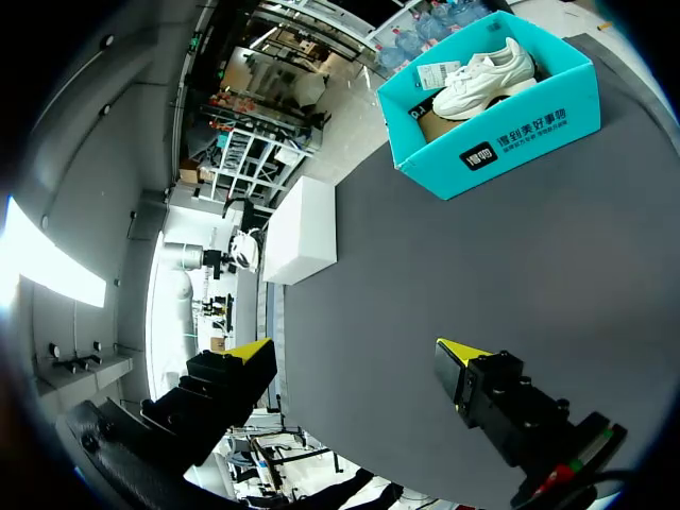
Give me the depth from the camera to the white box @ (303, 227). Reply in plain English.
The distance from the camera to the white box @ (303, 227) is 0.68 m.
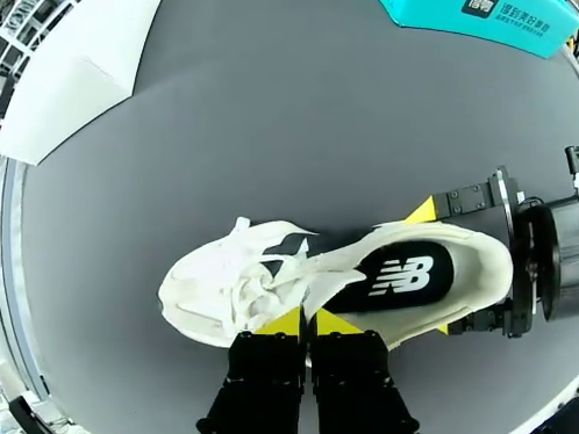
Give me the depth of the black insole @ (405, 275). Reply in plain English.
The distance from the camera to the black insole @ (405, 275) is 0.19 m.
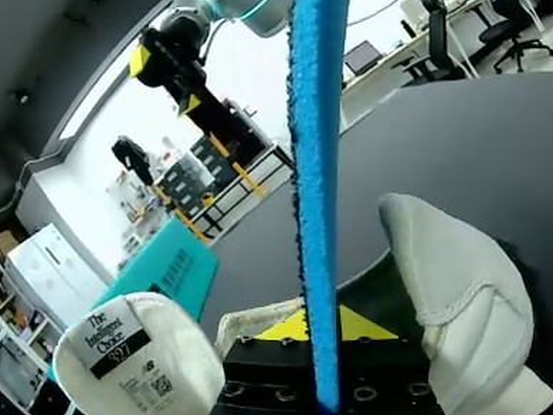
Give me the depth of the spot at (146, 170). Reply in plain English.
The distance from the camera to the spot at (146, 170) is 2.54 m.
